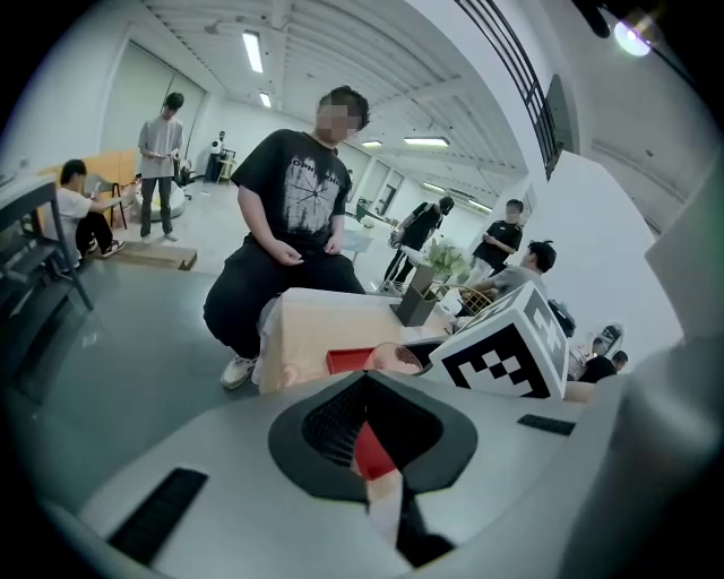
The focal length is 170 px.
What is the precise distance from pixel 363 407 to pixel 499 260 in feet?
7.58

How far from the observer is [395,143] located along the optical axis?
143.01 inches

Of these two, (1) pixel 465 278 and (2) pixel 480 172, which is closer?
(1) pixel 465 278

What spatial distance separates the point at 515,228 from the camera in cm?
158.6

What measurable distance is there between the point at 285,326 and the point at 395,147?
5440 mm

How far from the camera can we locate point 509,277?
90.3 cm

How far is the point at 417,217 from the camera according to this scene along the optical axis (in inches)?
79.38

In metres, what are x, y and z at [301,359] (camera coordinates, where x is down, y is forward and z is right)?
(0.113, 0.251, -0.098)

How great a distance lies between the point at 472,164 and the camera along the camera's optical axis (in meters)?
2.62

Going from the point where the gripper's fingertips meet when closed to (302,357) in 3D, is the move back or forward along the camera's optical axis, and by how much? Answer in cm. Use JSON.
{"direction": "forward", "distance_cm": 14.4}

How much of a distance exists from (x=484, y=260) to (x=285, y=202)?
7.111ft

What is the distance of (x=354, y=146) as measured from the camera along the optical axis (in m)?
4.19

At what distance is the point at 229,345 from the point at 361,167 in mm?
5596

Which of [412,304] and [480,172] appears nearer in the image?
[412,304]

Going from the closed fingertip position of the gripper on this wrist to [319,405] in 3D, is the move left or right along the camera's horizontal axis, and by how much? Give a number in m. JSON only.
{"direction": "left", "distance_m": 0.027}

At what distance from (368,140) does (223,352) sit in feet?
17.78

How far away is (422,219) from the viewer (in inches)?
78.67

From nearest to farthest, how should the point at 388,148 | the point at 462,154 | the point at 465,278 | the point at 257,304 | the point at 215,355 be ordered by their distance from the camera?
the point at 257,304
the point at 215,355
the point at 465,278
the point at 462,154
the point at 388,148

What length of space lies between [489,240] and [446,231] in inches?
134.30

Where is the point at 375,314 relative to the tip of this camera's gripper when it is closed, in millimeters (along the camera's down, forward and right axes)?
(15, 323, 22)

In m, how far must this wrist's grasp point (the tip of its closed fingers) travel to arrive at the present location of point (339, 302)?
0.31

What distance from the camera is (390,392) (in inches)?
3.10

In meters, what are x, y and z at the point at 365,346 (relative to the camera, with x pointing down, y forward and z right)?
(0.118, 0.332, 0.005)

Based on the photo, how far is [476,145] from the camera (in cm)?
205.5

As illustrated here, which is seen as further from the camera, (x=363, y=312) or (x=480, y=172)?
(x=480, y=172)

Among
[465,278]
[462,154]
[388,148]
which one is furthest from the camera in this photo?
[388,148]

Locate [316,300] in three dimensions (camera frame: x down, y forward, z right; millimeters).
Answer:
(28, 382, -108)
